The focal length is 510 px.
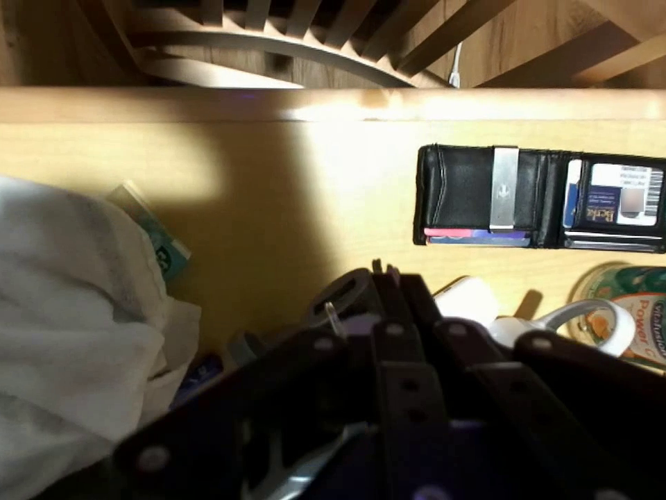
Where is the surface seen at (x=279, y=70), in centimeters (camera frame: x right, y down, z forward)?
(-12.0, -39.8, 112.6)

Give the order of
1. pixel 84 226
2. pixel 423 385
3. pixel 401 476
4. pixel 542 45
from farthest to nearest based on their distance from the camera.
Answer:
1. pixel 542 45
2. pixel 84 226
3. pixel 423 385
4. pixel 401 476

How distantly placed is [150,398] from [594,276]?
0.380m

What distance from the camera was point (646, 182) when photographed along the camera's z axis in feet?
1.452

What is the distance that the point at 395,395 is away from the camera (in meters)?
0.095

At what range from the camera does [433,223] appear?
41.6 centimetres

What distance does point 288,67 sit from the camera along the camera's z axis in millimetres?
1130

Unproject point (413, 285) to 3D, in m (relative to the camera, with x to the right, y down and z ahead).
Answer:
(0.025, 0.011, 0.158)

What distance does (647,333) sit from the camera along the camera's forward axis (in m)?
0.383

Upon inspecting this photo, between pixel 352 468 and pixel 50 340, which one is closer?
pixel 352 468

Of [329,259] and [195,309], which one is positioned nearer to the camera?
[195,309]

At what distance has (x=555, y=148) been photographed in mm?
437

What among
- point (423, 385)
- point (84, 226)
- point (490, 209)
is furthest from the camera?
point (490, 209)

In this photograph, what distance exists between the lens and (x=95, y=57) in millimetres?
1096

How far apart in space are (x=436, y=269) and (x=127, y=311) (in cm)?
25.6

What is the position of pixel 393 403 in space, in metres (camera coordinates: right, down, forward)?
(0.011, 0.028, 0.093)

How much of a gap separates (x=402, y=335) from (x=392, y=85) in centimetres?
57.3

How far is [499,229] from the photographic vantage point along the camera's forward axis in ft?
1.397

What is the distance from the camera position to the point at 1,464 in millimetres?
274

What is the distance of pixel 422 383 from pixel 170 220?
1.062 feet

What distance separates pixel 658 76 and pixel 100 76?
54.40 inches

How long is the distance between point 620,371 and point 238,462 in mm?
83

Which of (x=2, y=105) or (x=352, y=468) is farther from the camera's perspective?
(x=2, y=105)
